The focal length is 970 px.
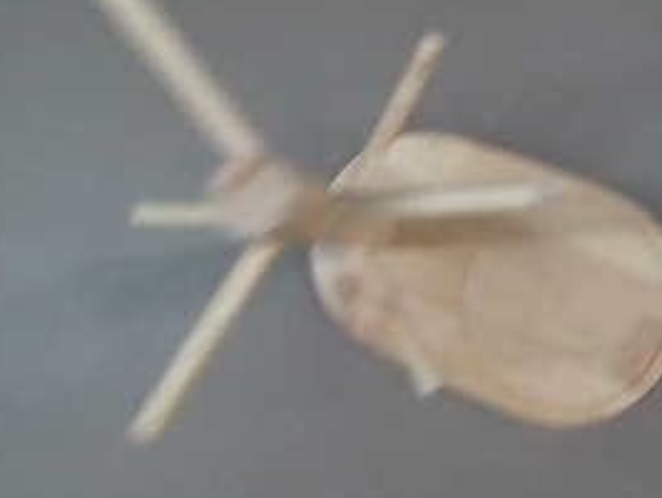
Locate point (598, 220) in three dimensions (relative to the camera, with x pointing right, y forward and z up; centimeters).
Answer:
(15.2, 53.5, 1.6)

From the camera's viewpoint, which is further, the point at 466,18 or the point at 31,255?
the point at 31,255

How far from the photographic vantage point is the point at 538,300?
54.1 cm

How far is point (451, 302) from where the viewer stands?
1.801 ft

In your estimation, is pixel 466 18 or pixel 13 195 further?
pixel 13 195

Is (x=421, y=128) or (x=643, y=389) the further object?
(x=421, y=128)

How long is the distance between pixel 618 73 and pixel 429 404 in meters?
0.220

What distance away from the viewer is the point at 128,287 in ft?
1.942

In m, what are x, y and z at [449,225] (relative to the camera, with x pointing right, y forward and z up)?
(0.068, 0.550, 0.013)

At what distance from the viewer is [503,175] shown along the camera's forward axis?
0.544m

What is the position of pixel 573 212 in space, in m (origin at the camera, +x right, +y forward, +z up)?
(0.138, 0.538, 0.020)

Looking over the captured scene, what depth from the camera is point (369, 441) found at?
0.564m

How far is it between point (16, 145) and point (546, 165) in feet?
1.030

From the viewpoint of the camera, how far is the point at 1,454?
1.978ft

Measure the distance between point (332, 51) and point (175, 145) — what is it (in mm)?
108

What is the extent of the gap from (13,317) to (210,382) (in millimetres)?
126

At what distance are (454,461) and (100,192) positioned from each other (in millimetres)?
263

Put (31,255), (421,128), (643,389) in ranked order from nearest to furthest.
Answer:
(643,389)
(421,128)
(31,255)

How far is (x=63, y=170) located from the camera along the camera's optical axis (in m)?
0.600

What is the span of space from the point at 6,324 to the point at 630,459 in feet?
1.247

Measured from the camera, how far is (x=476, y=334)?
0.547 metres

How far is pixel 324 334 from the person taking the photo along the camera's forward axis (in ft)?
1.873

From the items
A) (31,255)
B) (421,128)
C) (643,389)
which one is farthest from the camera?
(31,255)
